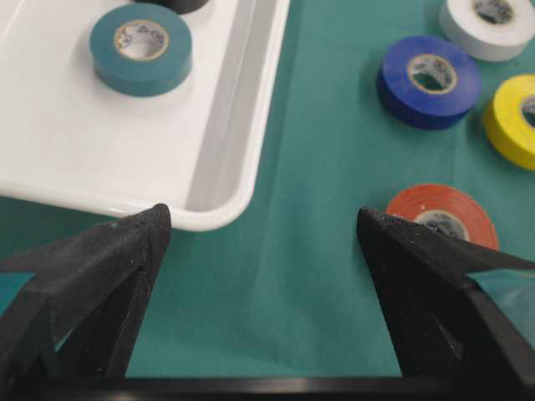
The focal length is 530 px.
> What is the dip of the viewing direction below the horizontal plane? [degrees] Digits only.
63
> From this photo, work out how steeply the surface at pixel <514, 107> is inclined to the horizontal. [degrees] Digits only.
1
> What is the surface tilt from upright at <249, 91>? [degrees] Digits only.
22
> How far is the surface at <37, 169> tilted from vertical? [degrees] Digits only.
88
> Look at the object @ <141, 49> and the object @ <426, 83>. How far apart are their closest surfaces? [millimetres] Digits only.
136
